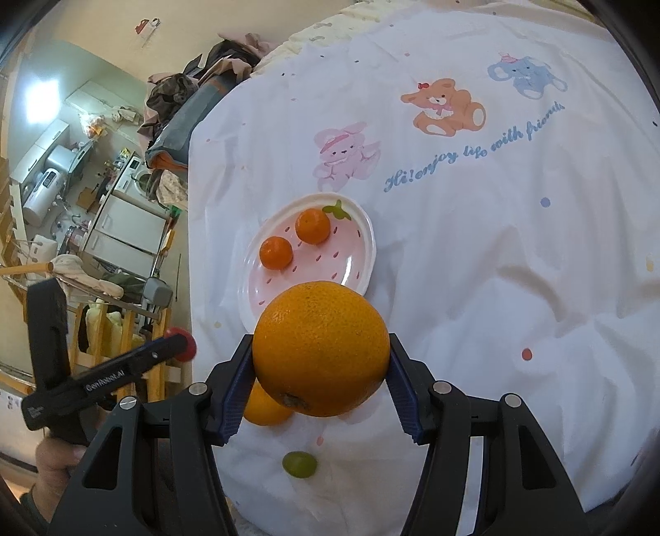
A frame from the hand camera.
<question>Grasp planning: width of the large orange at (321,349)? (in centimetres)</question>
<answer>Roughly 5.4 centimetres.</answer>
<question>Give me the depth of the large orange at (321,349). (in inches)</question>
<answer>Roughly 3.3 inches.</answer>
